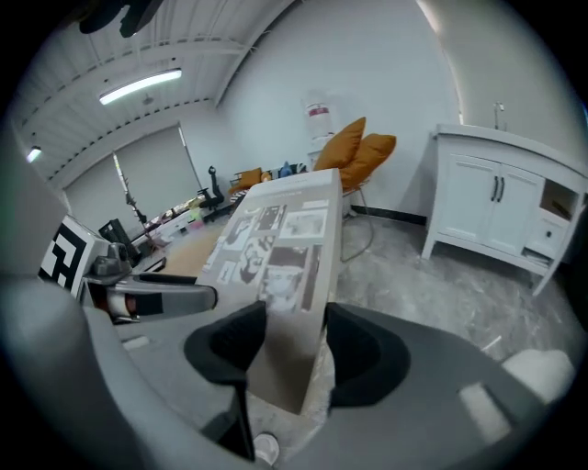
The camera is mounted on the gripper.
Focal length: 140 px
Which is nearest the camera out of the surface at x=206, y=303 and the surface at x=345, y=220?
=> the surface at x=206, y=303
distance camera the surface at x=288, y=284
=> 108 millimetres
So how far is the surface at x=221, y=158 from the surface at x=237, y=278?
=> 3788 millimetres
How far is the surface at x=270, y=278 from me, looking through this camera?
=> 115 millimetres
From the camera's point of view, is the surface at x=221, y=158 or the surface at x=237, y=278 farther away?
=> the surface at x=221, y=158
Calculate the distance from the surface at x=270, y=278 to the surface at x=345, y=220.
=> 1483 millimetres
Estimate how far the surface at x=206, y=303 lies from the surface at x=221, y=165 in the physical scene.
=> 3777 millimetres
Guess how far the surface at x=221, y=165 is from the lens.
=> 2993 millimetres
